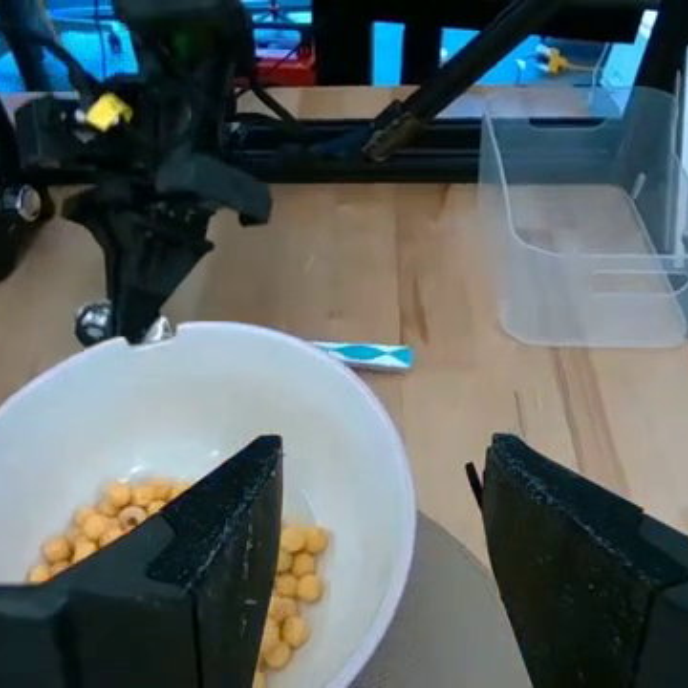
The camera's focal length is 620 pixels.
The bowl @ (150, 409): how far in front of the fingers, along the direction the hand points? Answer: Approximately 6.9 inches.
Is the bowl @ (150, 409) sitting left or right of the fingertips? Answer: Left.
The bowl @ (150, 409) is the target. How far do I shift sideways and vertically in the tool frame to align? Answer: 3.7 inches to the left / 2.9 inches down.
